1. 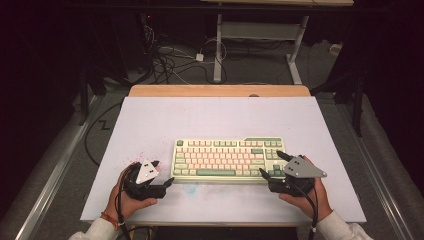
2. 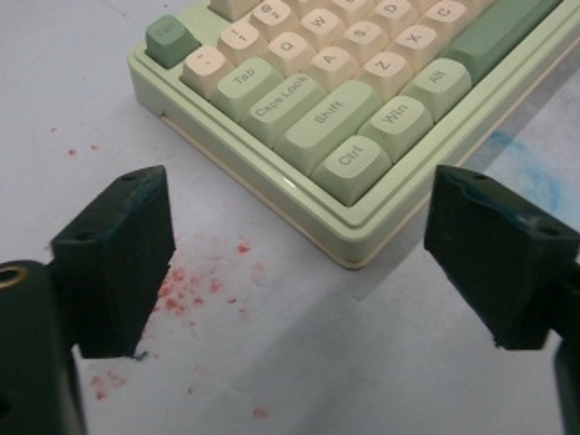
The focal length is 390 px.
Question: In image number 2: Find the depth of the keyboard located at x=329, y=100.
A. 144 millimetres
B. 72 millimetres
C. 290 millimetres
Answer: A.

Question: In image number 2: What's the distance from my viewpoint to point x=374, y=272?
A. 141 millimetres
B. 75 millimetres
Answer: A.

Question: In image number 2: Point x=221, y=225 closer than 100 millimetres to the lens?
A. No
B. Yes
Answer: A.

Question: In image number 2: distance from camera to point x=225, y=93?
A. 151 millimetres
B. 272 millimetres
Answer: A.

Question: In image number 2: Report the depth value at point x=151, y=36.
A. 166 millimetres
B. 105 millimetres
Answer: A.

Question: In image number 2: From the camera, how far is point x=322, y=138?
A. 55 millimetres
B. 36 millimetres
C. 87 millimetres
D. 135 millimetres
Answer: D.

